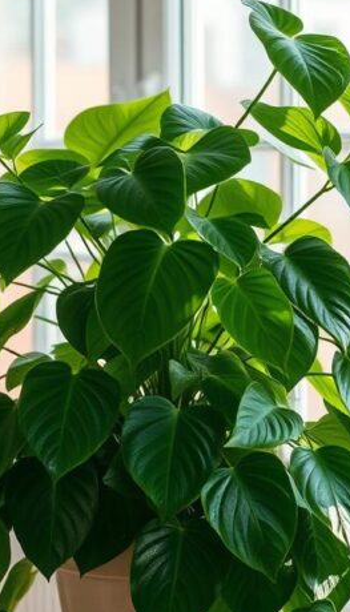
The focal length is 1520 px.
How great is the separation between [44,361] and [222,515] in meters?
0.27

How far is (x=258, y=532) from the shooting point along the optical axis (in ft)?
4.91

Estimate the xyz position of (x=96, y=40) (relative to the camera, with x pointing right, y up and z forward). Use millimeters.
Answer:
(-158, 532, 3029)

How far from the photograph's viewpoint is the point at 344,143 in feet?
8.53

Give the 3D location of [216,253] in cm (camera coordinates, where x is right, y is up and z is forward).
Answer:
(4, 5, 150)

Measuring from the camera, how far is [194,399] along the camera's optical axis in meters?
1.67

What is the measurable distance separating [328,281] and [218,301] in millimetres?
114

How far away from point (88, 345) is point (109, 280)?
0.13 metres

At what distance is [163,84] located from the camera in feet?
9.43

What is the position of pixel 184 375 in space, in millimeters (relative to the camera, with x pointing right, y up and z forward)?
(10, -73, 1617)

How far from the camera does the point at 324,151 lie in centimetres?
163

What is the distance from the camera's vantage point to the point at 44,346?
310cm

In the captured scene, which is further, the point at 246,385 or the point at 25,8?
the point at 25,8

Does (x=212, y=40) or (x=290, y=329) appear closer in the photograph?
(x=290, y=329)

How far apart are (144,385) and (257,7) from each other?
1.41ft

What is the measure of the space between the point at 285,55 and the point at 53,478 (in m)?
0.49

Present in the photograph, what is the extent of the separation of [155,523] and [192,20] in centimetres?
146

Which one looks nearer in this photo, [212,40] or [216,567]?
[216,567]

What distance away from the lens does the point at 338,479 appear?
1564mm

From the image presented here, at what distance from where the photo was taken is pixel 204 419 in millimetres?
1545

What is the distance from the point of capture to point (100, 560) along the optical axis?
5.29ft
